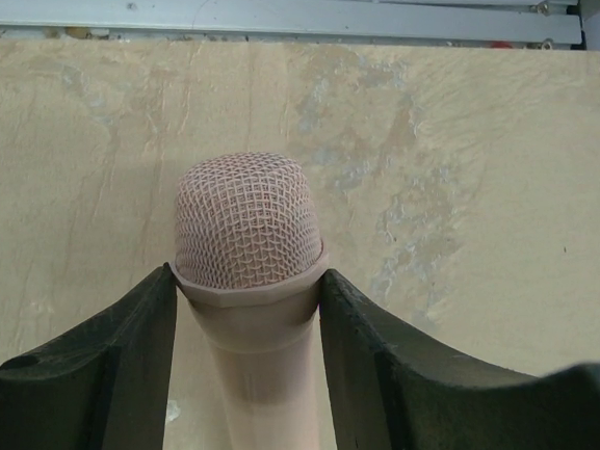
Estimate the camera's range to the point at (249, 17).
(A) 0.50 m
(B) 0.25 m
B

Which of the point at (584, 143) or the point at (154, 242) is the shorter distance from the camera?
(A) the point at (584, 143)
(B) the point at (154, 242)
B

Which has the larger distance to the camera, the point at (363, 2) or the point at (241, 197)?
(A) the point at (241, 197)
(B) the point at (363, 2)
B

